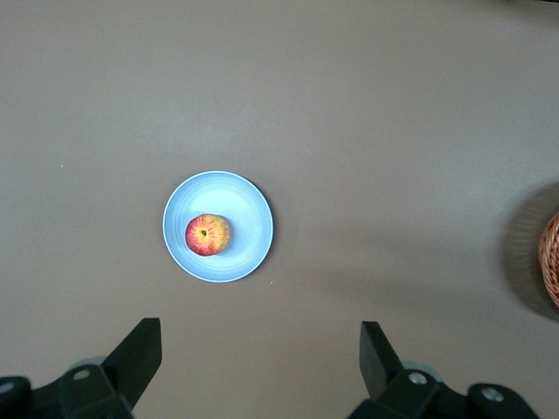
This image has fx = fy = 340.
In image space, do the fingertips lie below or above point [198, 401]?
The fingertips appear above point [198, 401] in the image.
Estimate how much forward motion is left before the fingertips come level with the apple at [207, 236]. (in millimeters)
Roughly 394 mm ahead of the tips.
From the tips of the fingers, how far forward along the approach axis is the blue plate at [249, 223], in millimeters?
Something like 447 mm.
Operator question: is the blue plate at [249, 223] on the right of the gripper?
no
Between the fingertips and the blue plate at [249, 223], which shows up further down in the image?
The fingertips are further down in the image.
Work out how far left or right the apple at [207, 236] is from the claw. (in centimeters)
About 11.4 cm to the left.
